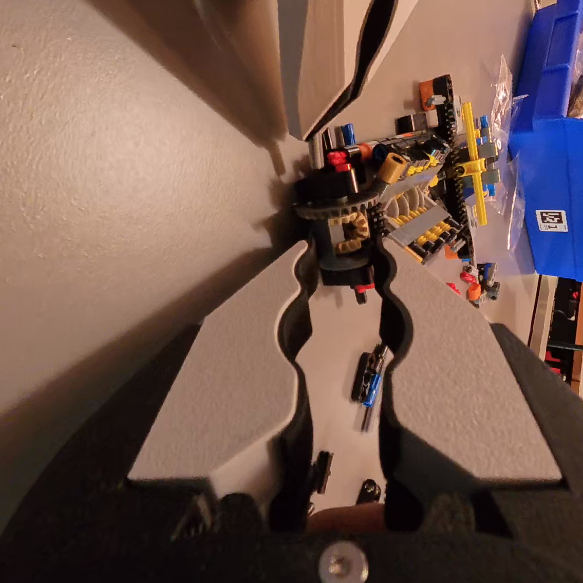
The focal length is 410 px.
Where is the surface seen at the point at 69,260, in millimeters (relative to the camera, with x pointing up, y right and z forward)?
(7, -47, 97)

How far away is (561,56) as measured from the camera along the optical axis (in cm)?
34.6

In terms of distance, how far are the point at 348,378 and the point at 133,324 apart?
106 millimetres

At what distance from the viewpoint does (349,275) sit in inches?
5.81

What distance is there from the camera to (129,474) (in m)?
0.07

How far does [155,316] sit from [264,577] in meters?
0.07

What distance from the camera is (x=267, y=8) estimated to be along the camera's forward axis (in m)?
0.13

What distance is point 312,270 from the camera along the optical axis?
0.12m

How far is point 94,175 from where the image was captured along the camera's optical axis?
0.325ft

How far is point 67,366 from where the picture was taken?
9.9 centimetres

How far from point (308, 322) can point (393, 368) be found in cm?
3.1

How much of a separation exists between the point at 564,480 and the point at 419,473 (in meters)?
0.02

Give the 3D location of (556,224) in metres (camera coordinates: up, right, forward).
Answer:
(0.076, 0.305, 0.434)

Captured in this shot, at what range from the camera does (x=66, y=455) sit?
0.07 meters

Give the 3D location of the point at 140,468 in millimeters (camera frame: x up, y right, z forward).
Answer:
(-27, -22, 68)

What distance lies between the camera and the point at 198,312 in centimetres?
12.3
